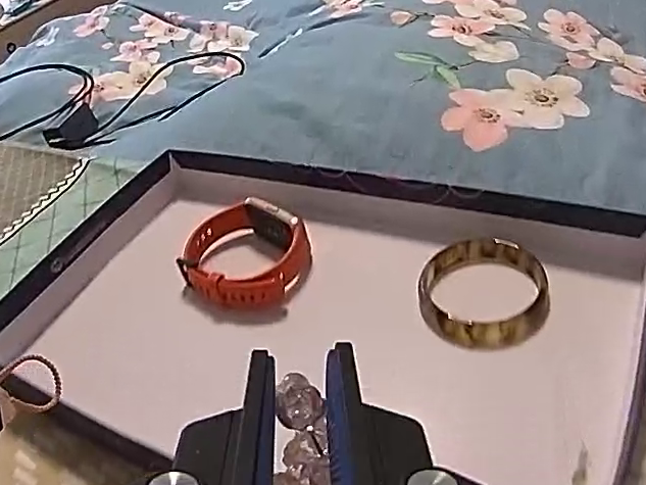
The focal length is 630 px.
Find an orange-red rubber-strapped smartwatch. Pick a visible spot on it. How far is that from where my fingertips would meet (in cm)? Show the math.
Where the fingertips would meet: pixel (300, 388), depth ≈ 12.9 cm
Orange-red rubber-strapped smartwatch: pixel (271, 224), depth ≈ 33.8 cm
Forward = object depth − fingertip depth = 33.8 − 12.9 = 20.9 cm
Right of the fingertips ≈ -1.4 cm
Down from the fingertips ≈ -3.2 cm
Straight-line distance = √(forward² + right² + down²) = √(20.9² + (-1.4)² + (-3.2)²) = 21.2 cm
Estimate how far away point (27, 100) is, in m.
0.893
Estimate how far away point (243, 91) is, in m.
0.647
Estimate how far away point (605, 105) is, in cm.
53.3
